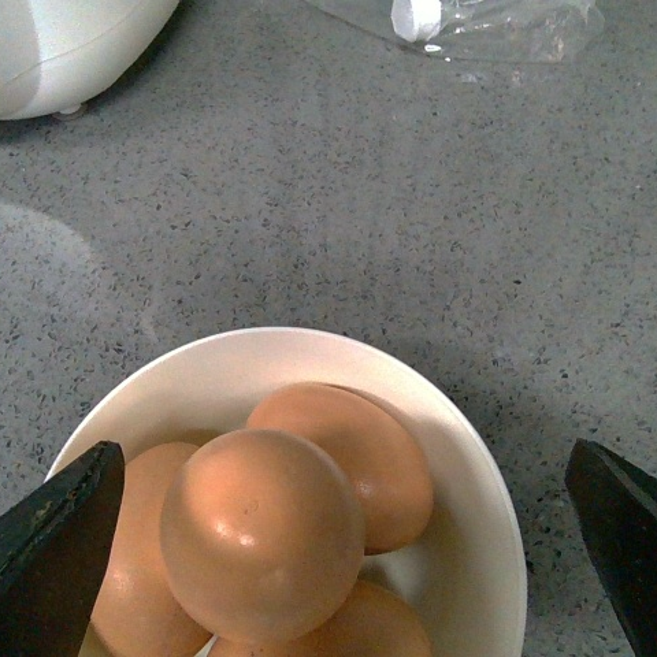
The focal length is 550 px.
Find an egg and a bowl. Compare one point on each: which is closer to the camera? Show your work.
Egg: at (262, 520), depth ≈ 9.4 cm
Bowl: at (216, 383), depth ≈ 15.8 cm
Depths: 9.4 < 15.8
Answer: egg
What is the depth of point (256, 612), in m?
0.093
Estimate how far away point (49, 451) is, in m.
0.191
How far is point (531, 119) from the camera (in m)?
0.267
